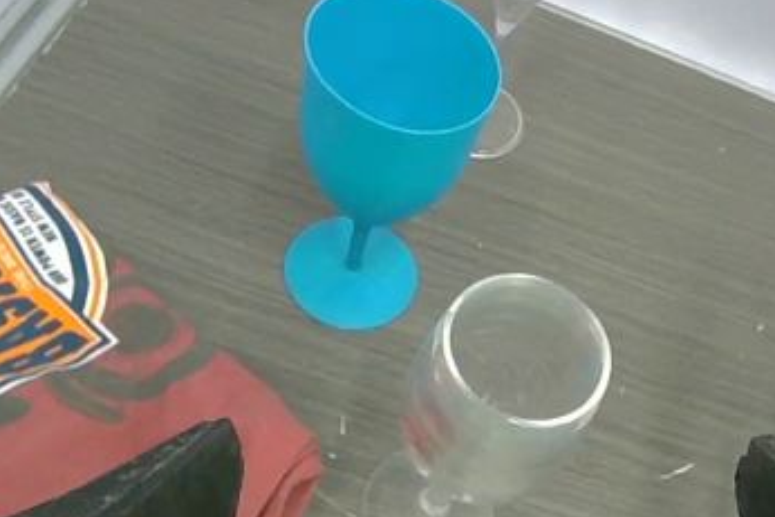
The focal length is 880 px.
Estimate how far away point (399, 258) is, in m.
0.505
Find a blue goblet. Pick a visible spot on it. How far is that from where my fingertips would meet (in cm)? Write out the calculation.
Where the fingertips would meet: at (486, 449), depth: about 14.9 cm
Blue goblet: at (402, 66), depth: about 40.3 cm
Forward = object depth - fingertip depth = 40.3 - 14.9 = 25.4 cm
Right of the fingertips: about -4.3 cm
Down from the fingertips: about -14.7 cm
Distance = sqrt(forward^2 + right^2 + down^2) = sqrt(25.4^2 + (-4.3)^2 + (-14.7)^2) = 29.7 cm
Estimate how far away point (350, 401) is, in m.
0.458
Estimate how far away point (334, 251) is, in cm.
49.4
